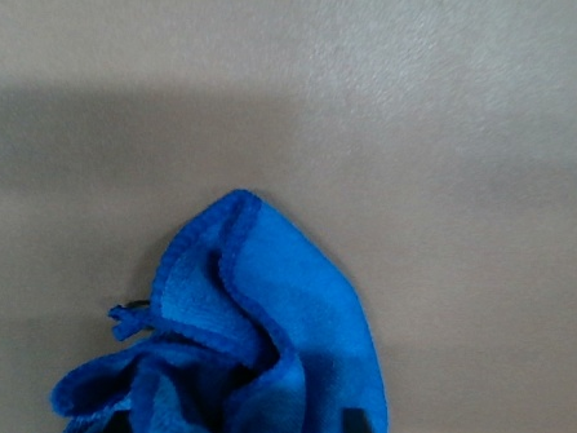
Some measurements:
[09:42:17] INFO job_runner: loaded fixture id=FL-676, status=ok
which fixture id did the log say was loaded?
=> FL-676
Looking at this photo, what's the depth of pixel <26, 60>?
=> About 15.4 cm
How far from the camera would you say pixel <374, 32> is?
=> About 16.0 cm
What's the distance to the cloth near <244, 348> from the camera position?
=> About 15.0 cm
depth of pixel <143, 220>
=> About 16.8 cm
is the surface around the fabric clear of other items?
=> Yes, the rest of the surface looks empty.
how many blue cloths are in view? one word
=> One
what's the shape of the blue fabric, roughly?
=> crumpled, folded heap
